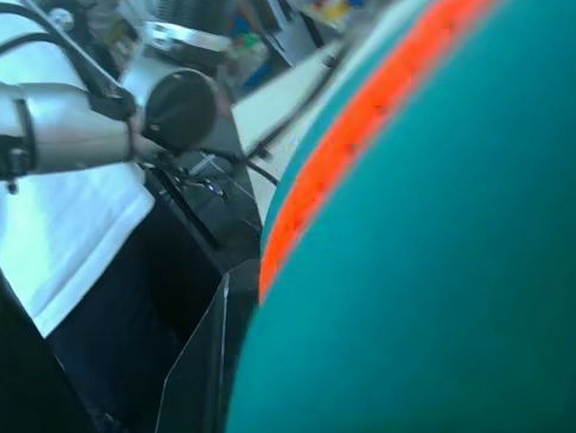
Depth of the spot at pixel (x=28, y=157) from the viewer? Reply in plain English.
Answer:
I'd estimate 29.8 centimeters.
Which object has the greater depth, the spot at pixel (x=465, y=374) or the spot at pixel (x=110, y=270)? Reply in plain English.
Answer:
The spot at pixel (x=110, y=270) is deeper.
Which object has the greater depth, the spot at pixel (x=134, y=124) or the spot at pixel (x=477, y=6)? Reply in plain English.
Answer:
The spot at pixel (x=134, y=124).
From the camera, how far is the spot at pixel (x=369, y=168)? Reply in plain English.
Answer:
Close to 5.7 centimeters.
